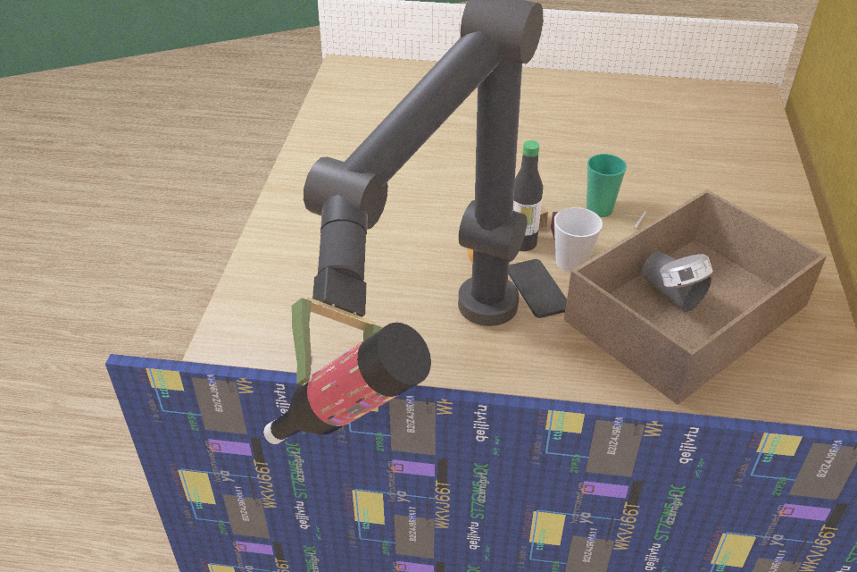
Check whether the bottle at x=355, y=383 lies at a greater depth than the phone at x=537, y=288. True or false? False
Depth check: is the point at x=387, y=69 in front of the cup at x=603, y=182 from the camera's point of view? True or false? False
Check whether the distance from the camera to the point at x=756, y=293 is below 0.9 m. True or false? False
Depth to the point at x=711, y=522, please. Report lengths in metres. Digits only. 1.31
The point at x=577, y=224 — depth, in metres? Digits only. 1.70
